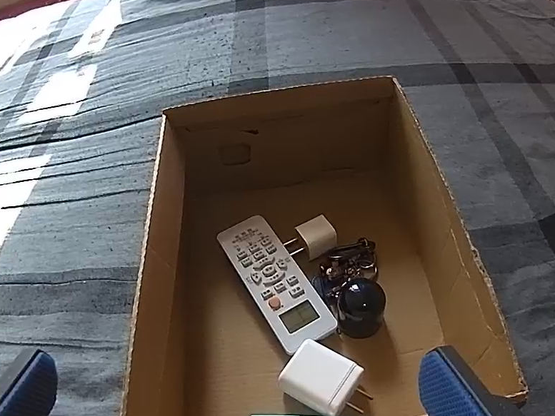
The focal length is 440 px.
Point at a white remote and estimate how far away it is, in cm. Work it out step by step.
Pixel: (276, 284)
Endpoints: (251, 297), (299, 267)
Size in pixels = √((299 − 251)² + (297 − 267)²) = 57 px
Actual size ≈ 4.7 cm
Distance = focal length × actual size / size in pixels = 440 × 4.7 / 57 = 36.3 cm
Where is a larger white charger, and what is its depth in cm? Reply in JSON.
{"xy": [320, 377], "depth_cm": 29.6}
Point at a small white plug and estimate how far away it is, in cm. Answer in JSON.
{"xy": [314, 235], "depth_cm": 37.6}
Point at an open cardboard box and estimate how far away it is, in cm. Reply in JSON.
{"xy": [456, 232], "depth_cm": 26.9}
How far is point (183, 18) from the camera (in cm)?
76.9
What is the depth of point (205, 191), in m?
0.46
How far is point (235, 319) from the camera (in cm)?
36.9
